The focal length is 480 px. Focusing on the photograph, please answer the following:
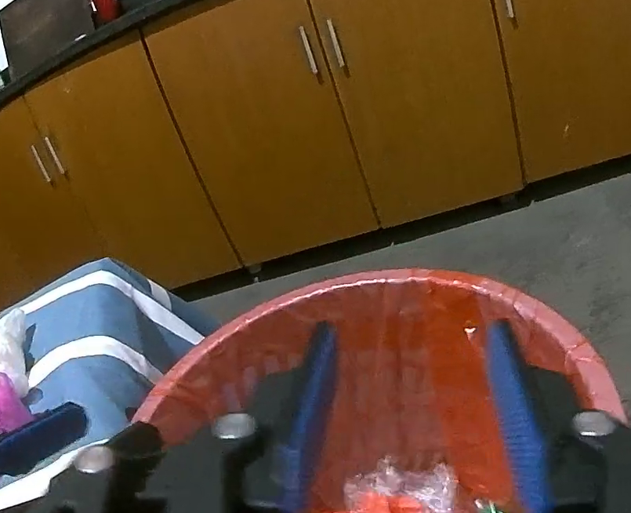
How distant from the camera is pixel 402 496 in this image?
360 millimetres

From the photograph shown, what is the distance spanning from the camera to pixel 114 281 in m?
0.504

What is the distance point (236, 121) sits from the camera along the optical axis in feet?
3.455

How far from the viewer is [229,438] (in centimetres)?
8.1

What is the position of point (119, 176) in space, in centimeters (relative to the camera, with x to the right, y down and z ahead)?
(-50.4, -18.8, 114.0)

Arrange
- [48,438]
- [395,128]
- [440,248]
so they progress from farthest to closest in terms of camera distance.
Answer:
[440,248] > [395,128] > [48,438]

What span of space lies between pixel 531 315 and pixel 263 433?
0.211m

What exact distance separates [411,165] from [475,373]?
0.847 metres

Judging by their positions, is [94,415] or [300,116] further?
[300,116]

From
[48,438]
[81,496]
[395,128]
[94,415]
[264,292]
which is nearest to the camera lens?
[81,496]

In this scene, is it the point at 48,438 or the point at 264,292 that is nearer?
the point at 48,438

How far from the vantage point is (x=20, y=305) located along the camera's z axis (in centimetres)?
51.7

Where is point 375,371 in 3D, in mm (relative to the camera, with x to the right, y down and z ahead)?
(45, 89, 364)

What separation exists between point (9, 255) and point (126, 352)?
1208 millimetres

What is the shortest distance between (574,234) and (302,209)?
2.158ft

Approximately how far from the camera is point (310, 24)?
92.5 centimetres

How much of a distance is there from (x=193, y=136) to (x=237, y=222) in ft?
0.797

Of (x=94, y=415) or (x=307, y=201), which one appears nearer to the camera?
(x=94, y=415)

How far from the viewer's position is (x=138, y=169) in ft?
3.697

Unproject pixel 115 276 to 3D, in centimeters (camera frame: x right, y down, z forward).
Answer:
(-22.9, 2.6, 51.6)

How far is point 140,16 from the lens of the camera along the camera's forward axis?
0.914 metres

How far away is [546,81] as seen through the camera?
0.953 m

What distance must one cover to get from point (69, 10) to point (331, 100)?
1101mm
